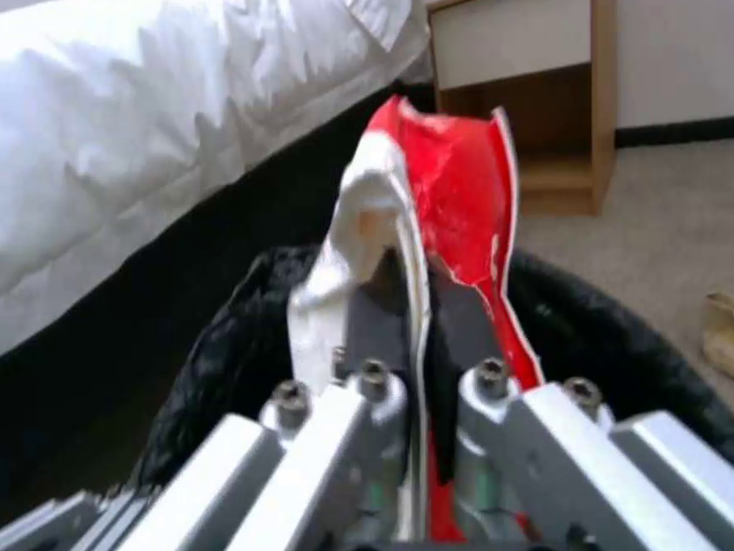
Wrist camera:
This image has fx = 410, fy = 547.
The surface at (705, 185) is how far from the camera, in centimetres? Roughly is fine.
Depth: 96 centimetres.
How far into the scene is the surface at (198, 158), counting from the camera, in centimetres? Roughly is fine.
Maybe 58 centimetres.
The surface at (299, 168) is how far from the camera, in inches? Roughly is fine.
I'd estimate 33 inches.
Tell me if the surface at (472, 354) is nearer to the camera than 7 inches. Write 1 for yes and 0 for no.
1
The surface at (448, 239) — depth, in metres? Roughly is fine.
0.14 metres.
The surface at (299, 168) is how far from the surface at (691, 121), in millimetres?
Just about 1102 millimetres.
